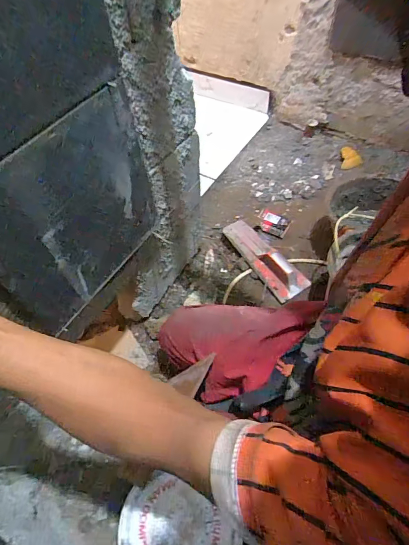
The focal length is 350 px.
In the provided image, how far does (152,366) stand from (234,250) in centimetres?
40.7

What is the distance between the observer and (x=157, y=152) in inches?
25.05

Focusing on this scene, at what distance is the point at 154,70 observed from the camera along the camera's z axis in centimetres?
54.3

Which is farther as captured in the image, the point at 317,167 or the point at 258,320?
the point at 317,167

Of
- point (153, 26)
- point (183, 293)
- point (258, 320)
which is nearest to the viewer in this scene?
point (153, 26)

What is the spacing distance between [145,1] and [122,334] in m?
0.69

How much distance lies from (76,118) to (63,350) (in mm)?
300

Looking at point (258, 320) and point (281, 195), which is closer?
point (258, 320)

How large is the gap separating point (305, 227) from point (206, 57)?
2.658 ft

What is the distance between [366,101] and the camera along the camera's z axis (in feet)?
3.88

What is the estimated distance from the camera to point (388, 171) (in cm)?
122.4

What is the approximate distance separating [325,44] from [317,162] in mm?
370

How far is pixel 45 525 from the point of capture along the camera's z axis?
0.61 m

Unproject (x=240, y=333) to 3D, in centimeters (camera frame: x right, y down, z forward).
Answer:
(6.6, 11.3, 64.2)

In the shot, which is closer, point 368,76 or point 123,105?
point 123,105

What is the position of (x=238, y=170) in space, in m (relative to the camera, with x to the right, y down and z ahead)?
(0.121, -0.368, 1.256)

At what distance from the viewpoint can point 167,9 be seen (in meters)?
0.50

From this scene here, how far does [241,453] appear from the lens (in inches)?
9.52

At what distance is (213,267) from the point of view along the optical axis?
1.01 metres

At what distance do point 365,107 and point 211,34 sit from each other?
63.3 centimetres

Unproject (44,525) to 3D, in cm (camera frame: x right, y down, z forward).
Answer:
(-28.0, 44.2, 60.6)

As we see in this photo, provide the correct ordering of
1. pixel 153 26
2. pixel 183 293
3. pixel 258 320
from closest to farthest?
pixel 153 26 < pixel 258 320 < pixel 183 293

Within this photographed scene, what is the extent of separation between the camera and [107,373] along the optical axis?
1.079ft
